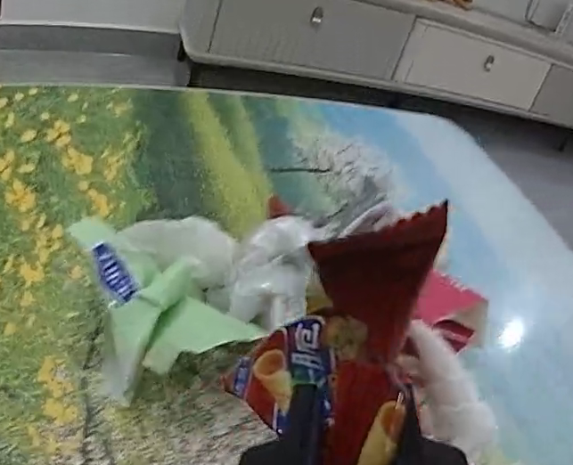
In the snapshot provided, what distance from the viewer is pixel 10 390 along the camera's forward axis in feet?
0.727

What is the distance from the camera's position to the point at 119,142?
1.305ft

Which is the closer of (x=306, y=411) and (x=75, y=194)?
(x=306, y=411)

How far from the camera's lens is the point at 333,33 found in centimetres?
149.9

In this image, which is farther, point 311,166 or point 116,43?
point 116,43

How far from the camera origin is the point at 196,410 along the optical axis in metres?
0.241

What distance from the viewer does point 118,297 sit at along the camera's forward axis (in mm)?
242

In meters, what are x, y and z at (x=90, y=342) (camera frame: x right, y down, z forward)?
(-0.098, 0.053, 0.255)

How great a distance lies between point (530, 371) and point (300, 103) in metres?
0.335

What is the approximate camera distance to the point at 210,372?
260 millimetres

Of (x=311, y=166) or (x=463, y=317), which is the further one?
(x=311, y=166)

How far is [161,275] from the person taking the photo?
0.825 feet

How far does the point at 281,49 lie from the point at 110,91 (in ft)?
3.679

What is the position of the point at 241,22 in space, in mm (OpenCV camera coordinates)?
(-133, -567, 1408)

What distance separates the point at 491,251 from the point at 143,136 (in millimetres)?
286

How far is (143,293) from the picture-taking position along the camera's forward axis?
24.3 cm

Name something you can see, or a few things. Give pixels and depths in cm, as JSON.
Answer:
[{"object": "pale green bag", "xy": [174, 306], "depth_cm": 25.3}, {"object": "red snack wrapper", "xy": [363, 341], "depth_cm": 10.9}, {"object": "pink packet", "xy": [446, 297], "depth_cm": 27.3}, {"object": "white plastic bag", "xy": [274, 262], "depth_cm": 28.5}]

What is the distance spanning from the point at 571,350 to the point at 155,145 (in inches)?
13.28
